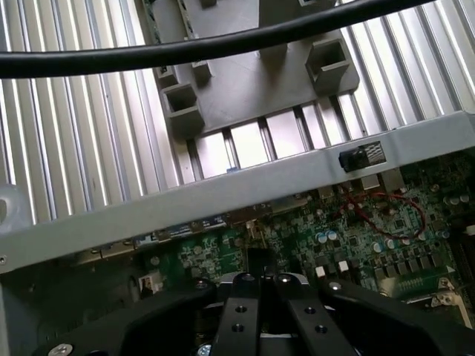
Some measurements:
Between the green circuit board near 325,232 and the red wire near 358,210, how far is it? roughly 4 cm
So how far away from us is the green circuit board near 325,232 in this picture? roughly 27 cm
